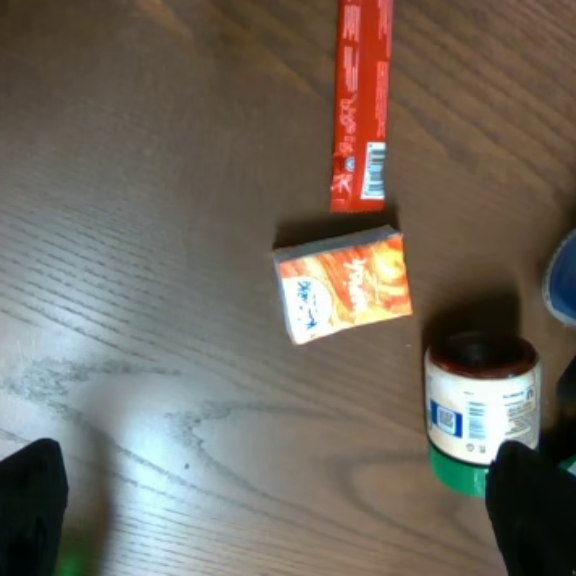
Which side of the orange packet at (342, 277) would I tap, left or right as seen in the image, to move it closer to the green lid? left
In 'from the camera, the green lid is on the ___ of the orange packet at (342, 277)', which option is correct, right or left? right
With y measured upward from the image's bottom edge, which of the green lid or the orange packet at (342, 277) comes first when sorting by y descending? the orange packet
